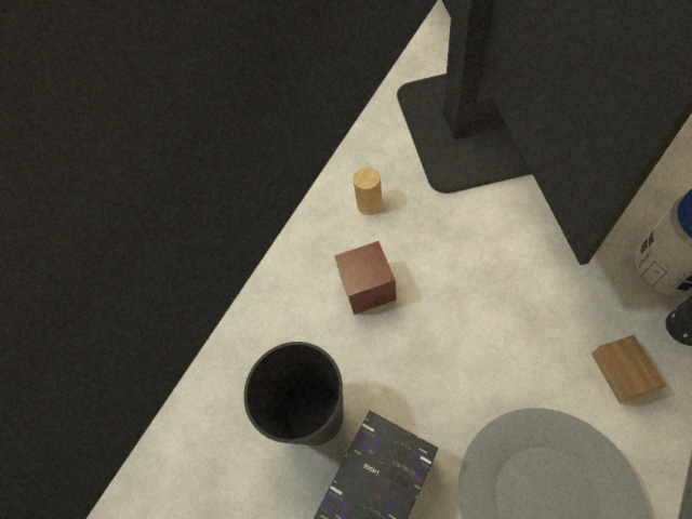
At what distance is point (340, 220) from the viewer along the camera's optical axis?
0.64 metres

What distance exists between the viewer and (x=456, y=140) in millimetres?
675

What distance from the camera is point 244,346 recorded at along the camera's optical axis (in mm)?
571

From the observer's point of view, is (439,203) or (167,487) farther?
(439,203)

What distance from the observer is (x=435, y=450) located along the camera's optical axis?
1.402 ft

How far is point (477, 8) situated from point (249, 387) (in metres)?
0.45

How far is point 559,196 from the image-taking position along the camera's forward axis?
0.46 metres

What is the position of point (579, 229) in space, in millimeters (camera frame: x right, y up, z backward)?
(215, 27, -438)

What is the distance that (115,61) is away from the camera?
562 mm

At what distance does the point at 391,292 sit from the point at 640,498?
30.7cm

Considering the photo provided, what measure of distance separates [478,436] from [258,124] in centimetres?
64.3

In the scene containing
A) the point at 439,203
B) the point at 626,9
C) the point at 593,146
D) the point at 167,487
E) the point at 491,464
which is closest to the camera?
the point at 626,9

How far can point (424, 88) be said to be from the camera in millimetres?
733

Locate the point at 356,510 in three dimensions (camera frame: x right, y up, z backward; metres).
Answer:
(0.009, -0.218, -0.411)

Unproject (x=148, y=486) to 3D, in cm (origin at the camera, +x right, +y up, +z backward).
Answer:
(-21.1, -24.2, -50.6)

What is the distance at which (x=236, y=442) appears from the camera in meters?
0.52

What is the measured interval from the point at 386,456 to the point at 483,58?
0.46 meters

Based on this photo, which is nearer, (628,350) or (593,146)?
(593,146)

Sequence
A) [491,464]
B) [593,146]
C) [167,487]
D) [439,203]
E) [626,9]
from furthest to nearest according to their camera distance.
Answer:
[439,203] > [167,487] > [491,464] > [593,146] > [626,9]

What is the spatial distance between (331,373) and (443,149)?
0.37 meters

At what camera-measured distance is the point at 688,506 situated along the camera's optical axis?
3.163 feet

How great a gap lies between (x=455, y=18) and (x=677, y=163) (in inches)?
13.87

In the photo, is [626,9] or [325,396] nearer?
[626,9]
